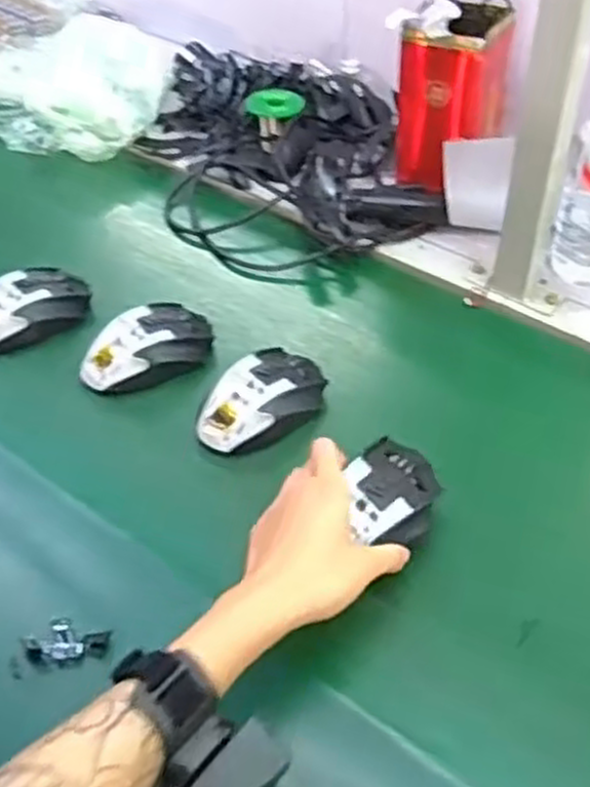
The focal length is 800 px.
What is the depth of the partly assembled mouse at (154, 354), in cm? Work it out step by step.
Endpoints: (79, 369), (211, 325)
Real span ≈ 12.3 cm
Apparent span = √((211 - 79)² + (369 - 325)²) = 139 px
Distance from the camera = focal length × real span / apparent span = 800 × 12.3 / 139 = 70.8 cm
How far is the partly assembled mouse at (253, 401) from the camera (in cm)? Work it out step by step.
Endpoints: (198, 441), (317, 364)
Real span ≈ 11.6 cm
Apparent span = √((317 - 198)² + (441 - 364)²) = 142 px
Distance from the camera = focal length × real span / apparent span = 800 × 11.6 / 142 = 65.4 cm
